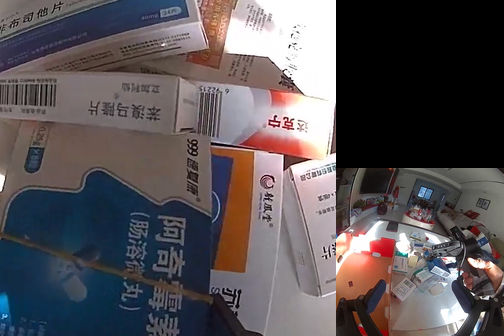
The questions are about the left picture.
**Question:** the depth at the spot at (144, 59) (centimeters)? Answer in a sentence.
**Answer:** The z-distance from the camera to the spot at (144, 59) is 17.4 centimeters.

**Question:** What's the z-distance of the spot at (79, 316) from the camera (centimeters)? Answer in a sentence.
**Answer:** The spot at (79, 316) lies at roughly 9.3 centimeters from the camera.

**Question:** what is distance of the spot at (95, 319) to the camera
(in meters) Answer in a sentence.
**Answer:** The distance from the camera to the spot at (95, 319) is 0.093 meters.

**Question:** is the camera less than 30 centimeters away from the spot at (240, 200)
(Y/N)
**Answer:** Y

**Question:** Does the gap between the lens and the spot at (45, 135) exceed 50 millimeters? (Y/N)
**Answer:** Y

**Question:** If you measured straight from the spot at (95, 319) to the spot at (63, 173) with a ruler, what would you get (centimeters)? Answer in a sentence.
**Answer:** Measured in 3D, the distance from the spot at (95, 319) to the spot at (63, 173) is 5.2 centimeters.

